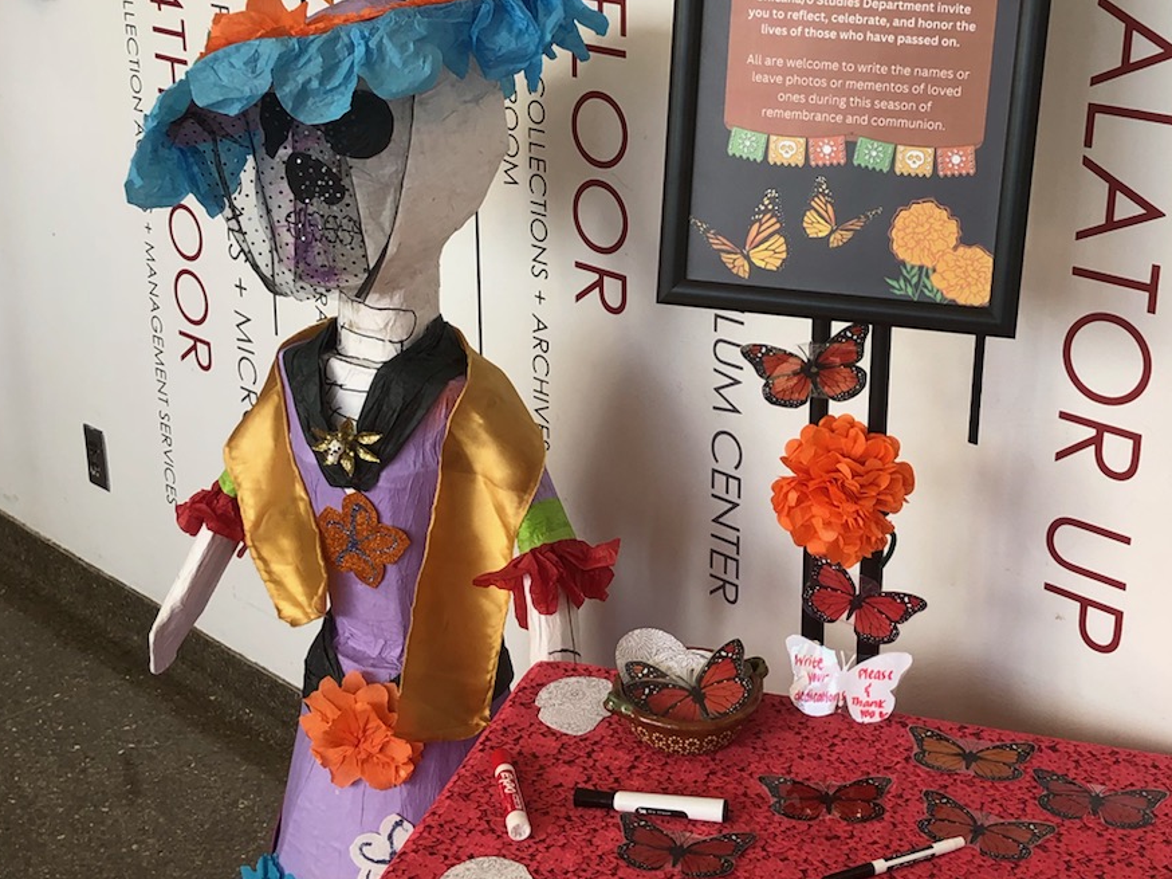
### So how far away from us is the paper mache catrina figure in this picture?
Around 2.29 metres

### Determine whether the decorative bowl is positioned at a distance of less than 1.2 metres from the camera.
No

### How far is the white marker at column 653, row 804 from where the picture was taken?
Around 2.00 metres

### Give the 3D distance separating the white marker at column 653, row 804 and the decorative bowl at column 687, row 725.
Around 0.10 metres

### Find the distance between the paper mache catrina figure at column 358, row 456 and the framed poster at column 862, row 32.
Around 0.66 metres

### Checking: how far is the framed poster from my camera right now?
Around 1.98 metres

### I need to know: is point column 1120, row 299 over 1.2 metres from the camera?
Yes

